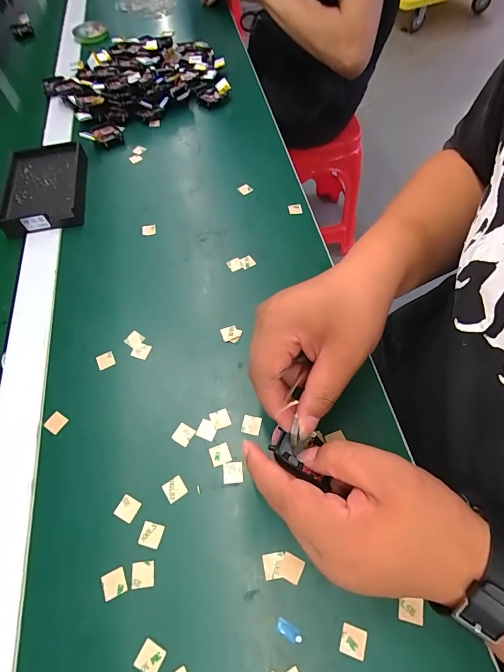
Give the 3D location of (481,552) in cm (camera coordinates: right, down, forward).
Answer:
(12.5, 11.8, 19.1)

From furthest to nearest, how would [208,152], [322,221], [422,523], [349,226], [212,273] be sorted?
1. [322,221]
2. [349,226]
3. [208,152]
4. [212,273]
5. [422,523]

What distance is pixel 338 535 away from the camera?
192mm

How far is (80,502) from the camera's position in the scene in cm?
27.3

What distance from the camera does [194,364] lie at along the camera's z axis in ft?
1.076

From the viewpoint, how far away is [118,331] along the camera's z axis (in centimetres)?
34.4

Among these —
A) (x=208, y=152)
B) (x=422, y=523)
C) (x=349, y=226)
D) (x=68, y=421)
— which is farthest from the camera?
(x=349, y=226)

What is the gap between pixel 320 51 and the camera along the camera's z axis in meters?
0.620

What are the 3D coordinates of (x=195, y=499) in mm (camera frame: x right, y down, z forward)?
(-43, 126, 270)

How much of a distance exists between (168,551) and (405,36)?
2.815 m

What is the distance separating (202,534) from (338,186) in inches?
58.17

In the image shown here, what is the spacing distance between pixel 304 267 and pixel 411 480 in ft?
0.803

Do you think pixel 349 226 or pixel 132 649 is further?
pixel 349 226

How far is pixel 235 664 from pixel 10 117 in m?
1.862

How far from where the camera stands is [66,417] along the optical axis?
305 mm

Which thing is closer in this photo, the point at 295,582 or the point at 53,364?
the point at 295,582

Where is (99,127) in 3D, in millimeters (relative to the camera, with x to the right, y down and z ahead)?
(-223, -306, 514)

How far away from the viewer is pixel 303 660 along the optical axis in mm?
223

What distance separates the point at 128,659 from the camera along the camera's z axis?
0.741 feet

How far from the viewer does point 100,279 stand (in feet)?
1.217

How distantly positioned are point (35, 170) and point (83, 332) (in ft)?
0.871

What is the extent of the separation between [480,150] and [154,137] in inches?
16.53

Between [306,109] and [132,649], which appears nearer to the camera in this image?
[132,649]
